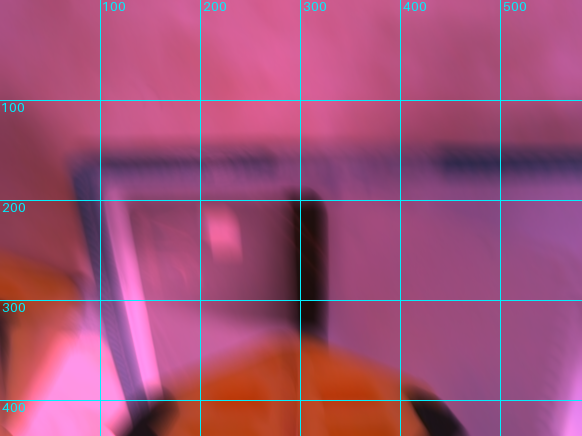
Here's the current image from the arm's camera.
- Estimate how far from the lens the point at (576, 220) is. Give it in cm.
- 8.9 centimeters
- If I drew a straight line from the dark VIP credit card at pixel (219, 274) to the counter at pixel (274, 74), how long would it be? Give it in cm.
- 5.7 centimeters
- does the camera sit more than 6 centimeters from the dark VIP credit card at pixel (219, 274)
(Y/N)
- Y
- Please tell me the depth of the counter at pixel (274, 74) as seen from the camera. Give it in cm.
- 9.0 centimeters
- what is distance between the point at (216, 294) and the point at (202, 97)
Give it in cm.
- 5.6 centimeters
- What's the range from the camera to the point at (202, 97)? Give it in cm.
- 9.4 centimeters
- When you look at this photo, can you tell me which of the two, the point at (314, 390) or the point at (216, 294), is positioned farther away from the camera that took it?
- the point at (216, 294)
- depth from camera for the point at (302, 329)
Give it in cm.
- 10.7 centimeters
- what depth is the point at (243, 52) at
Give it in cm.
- 8.9 centimeters
